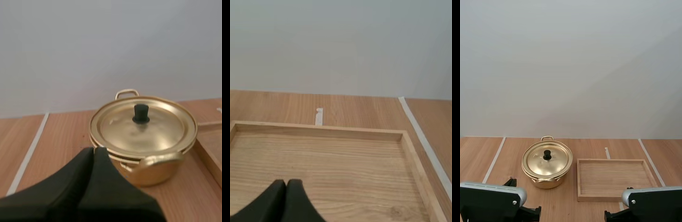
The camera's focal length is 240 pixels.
Query: depth of the spot at pixel (394, 148)
Result: 34.1 centimetres.
Query: Would the wooden tray seen at (318, 161) be farther from the viewpoint than the spot at pixel (415, 22)?
Result: Nope
Query: Report the depth value at the spot at pixel (403, 203).
Result: I'd say 26.0 centimetres.
